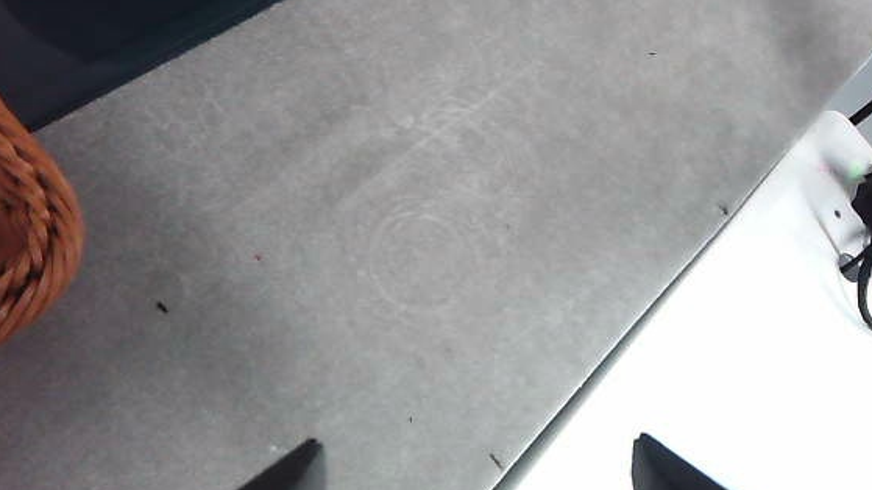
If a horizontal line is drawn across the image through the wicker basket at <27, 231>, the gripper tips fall below it.
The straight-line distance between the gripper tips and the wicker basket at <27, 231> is 7 in.
